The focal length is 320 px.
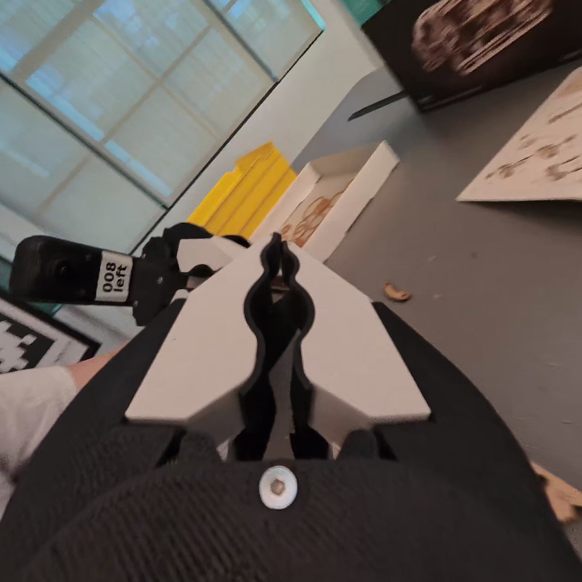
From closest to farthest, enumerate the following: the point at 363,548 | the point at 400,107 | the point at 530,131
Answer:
the point at 363,548 < the point at 530,131 < the point at 400,107

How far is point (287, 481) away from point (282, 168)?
0.504m

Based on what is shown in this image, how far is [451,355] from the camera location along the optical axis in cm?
19.8

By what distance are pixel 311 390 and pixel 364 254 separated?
26.4 cm

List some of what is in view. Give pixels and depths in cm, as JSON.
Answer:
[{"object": "wood scrap", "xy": [396, 293], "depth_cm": 25.6}, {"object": "white tray", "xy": [352, 187], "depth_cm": 35.6}]

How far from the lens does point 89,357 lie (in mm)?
818

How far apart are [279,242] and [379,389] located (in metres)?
0.072

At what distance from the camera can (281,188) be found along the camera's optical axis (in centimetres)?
51.4

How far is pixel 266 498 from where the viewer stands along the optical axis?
5.4 centimetres

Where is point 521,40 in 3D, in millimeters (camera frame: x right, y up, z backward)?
(202, 221, -267)

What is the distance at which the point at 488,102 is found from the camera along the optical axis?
31.5 cm

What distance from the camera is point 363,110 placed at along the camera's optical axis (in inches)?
23.08

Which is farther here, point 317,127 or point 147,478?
point 317,127

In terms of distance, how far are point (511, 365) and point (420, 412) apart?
13.7 cm

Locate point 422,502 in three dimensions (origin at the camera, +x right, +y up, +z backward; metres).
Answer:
(0.020, -0.031, -0.052)

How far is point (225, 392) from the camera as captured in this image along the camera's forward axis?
70 millimetres

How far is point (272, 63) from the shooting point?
2.770 m

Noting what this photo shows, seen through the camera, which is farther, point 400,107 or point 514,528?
point 400,107
